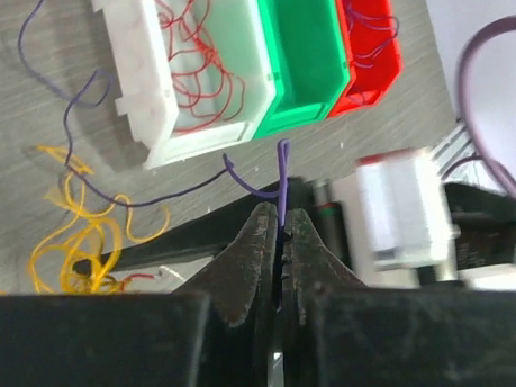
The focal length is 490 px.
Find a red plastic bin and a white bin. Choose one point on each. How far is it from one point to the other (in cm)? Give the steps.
Red plastic bin: at (365, 11), depth ≈ 62.8 cm
White bin: at (124, 0), depth ≈ 38.4 cm
Offset across the image ≈ 24.0 cm
Depth offset = 62.8 - 38.4 = 24.4 cm
Distance = √(offset across the image² + depth offset²) = √(24.0² + 24.4²) = 34.2 cm
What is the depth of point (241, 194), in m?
0.517
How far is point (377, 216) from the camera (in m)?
0.170
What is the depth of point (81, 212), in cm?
39.0
